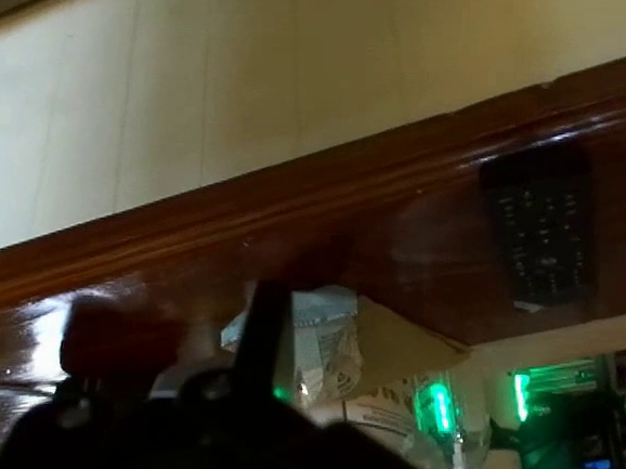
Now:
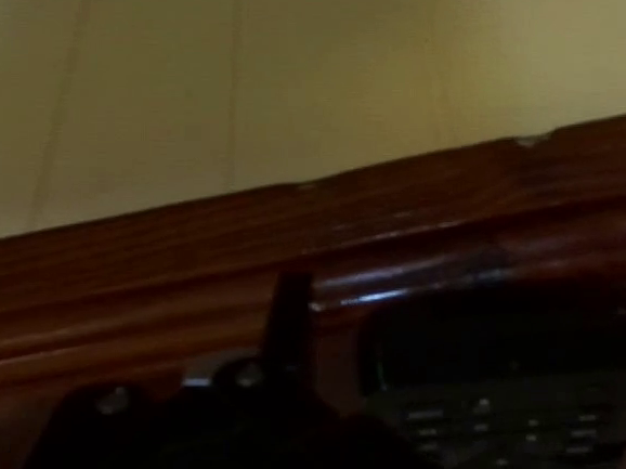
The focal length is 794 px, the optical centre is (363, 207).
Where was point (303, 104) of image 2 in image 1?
[438, 54]
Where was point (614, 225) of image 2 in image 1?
[581, 119]
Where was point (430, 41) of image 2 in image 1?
[510, 5]
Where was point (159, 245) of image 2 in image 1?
[394, 146]
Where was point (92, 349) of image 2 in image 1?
[372, 191]
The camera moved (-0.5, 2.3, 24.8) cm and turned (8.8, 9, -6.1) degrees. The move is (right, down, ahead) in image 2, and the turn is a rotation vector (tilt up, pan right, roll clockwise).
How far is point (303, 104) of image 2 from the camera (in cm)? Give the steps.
In image 1: (438, 54)
Lens distortion: small
Corrected for the turn = (438, 54) rotated by (-8.8, -9, 6.1) degrees = (322, 180)
Disparity in y = 180 − 104 = 76 px
Pixels from centre = 180 − 207 = -27 px
Depth = (focal length × move down − pixels from centre × move ahead) ÷ disparity = (794 × 2.3 − (-27) × 24.8) ÷ 76 = (1826.2 − (-669.6)) ÷ 76 = 2495.8 ÷ 76 = 32.8 cm
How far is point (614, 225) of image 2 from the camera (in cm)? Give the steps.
In image 1: (581, 119)
Lens distortion: small
Corrected for the turn = (581, 119) rotated by (-8.8, -9, 6.1) degrees = (452, 258)
Disparity in x = 452 − 614 = -162 px
Pixels from centre = 452 − 363 = 89 px
Depth = (focal length × move right − pixels from centre × move ahead) ÷ disparity = (794 × (-0.5) − 89 × 24.8) ÷ (-162) = (-397 − 2207.2) ÷ (-162) = -2604.2 ÷ (-162) = 16.1 cm
